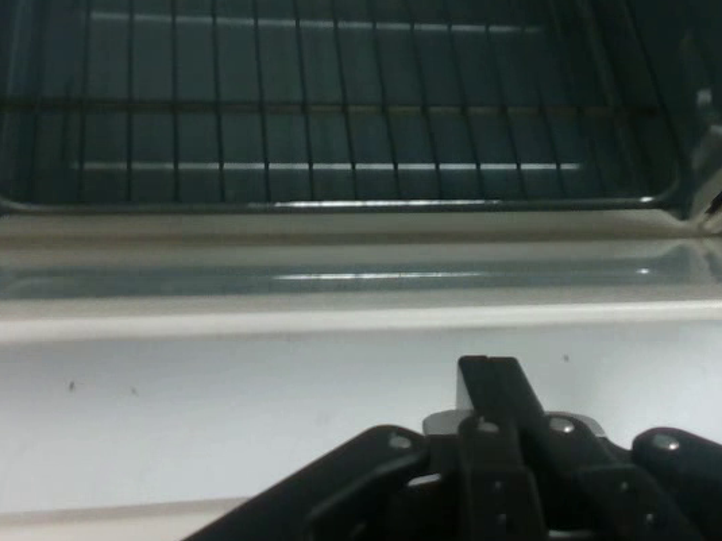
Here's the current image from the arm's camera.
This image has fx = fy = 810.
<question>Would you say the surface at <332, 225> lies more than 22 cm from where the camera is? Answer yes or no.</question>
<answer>yes</answer>
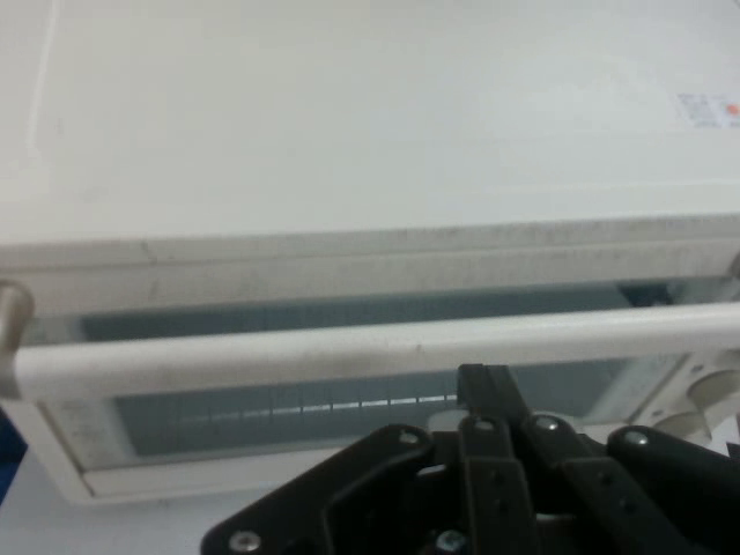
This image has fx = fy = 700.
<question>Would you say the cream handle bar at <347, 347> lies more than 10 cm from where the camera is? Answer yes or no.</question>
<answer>yes</answer>
